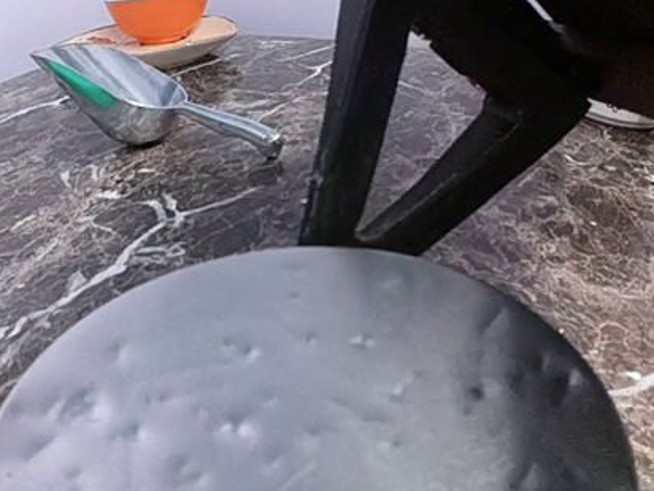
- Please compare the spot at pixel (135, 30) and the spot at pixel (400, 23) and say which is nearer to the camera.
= spot at pixel (400, 23)
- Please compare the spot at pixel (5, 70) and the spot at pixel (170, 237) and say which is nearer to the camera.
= spot at pixel (170, 237)
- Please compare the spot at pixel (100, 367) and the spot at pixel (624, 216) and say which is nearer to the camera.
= spot at pixel (100, 367)
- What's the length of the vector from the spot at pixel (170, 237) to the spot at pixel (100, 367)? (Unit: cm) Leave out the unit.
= 16.3
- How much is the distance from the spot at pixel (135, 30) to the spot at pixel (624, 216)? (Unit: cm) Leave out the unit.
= 49.5
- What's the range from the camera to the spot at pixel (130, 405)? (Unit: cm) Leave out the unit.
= 6.5
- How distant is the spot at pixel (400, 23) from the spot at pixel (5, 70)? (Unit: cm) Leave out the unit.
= 59.9
